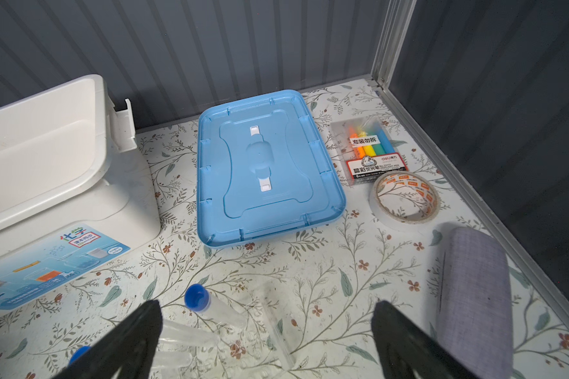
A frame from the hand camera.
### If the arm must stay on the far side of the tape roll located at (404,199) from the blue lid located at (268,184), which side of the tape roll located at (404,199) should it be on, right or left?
right

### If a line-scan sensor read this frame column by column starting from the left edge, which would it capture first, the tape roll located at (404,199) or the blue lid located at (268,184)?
the blue lid

